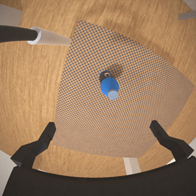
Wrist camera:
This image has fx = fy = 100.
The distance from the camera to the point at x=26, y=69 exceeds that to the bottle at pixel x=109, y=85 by 33.3 inches.
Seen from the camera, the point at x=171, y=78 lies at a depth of 18.7 inches.
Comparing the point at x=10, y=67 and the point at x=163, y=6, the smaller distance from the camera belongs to the point at x=163, y=6.
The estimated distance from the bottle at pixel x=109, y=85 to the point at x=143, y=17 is 50.6 inches.
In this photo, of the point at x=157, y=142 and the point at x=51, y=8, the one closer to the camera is the point at x=51, y=8.
